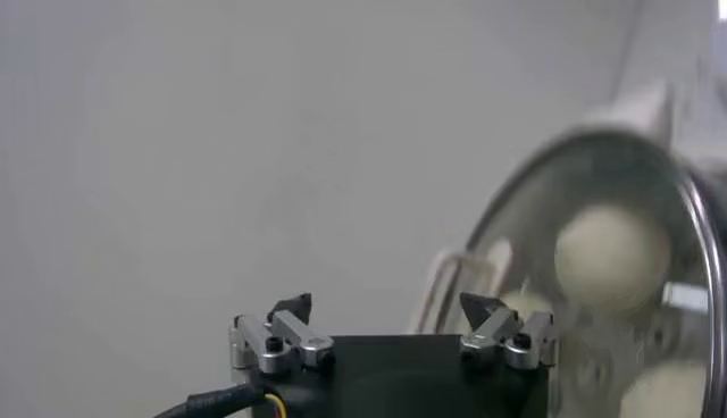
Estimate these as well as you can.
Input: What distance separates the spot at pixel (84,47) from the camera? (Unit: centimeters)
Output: The depth is 53.7 cm.
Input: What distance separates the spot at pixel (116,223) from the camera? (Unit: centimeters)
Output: Maybe 53.8 cm.
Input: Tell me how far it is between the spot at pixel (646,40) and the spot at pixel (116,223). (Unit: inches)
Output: Around 31.7 in.
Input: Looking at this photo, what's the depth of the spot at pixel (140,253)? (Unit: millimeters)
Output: I'd estimate 540 mm.
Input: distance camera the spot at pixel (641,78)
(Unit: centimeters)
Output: About 51.5 cm from the camera.
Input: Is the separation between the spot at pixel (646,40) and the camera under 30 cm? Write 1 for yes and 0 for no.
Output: 0
